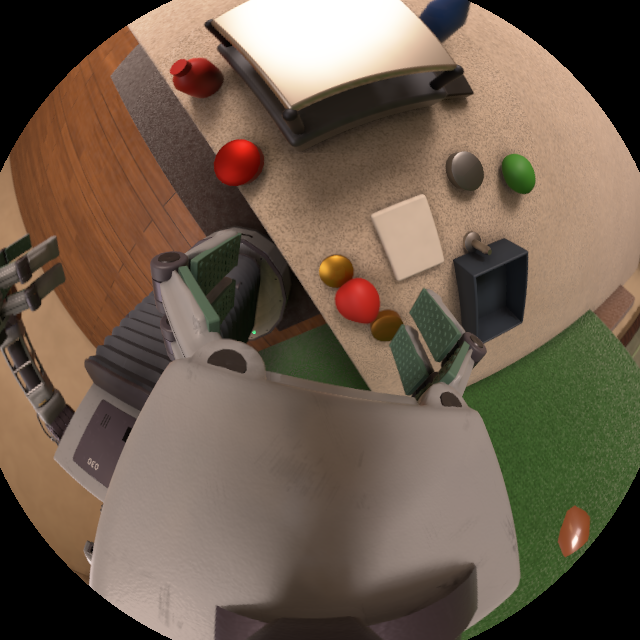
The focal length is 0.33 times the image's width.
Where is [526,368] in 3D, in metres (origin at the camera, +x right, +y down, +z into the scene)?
(0.696, 0.164, 0.461)

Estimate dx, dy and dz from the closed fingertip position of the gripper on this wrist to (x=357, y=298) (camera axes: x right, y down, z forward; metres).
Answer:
(0.055, -0.018, 0.200)

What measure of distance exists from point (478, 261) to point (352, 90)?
32.6 cm

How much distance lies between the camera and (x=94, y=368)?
26.0cm

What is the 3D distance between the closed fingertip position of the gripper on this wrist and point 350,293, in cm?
21.0

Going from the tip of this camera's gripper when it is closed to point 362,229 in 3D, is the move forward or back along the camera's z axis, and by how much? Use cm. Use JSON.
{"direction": "forward", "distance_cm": 18.7}

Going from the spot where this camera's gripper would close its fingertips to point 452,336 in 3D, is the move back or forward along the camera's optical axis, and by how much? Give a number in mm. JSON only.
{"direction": "back", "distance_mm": 40}

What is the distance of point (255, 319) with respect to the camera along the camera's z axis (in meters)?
1.03

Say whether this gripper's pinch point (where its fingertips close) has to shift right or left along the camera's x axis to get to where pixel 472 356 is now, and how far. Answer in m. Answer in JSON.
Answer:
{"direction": "right", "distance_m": 0.067}

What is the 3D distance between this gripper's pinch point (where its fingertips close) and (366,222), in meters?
0.24

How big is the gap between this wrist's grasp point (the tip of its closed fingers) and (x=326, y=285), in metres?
0.26

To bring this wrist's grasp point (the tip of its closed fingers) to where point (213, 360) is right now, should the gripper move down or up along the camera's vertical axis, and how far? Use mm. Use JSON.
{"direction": "down", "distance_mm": 23}

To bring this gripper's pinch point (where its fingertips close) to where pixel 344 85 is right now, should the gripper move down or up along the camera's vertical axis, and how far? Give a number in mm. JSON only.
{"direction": "up", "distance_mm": 198}

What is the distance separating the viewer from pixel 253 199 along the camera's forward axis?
0.945ft

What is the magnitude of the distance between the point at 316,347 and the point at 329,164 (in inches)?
38.52

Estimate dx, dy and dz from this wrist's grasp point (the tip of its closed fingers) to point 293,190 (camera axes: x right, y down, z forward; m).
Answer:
(-0.044, -0.182, 0.153)

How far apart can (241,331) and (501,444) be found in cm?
95.5

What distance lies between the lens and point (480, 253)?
0.30 meters

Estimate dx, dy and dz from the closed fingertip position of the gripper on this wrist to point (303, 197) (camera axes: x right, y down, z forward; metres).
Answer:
(-0.029, -0.172, 0.159)

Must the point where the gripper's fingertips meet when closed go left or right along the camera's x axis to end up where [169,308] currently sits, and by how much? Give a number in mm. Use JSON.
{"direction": "left", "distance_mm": 49}
